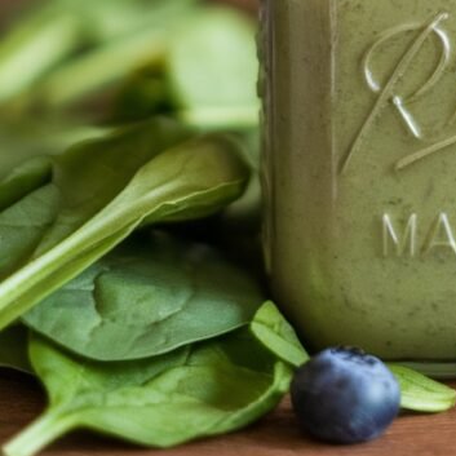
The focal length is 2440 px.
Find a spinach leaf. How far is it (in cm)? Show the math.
Pixel: (149, 301)
Endpoints: (26, 322), (255, 280)
Span in the image = √((255 − 26)² + (322 − 280)²) = 233 px
Actual span ≈ 4.5 cm
Distance = focal length × actual span ÷ span in the image = 2440 × 4.5 ÷ 233 = 47.1 cm
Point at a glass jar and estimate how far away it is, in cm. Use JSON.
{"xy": [448, 38], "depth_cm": 47.6}
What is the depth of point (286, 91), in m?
0.49
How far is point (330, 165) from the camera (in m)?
0.48
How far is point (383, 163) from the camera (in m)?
0.48
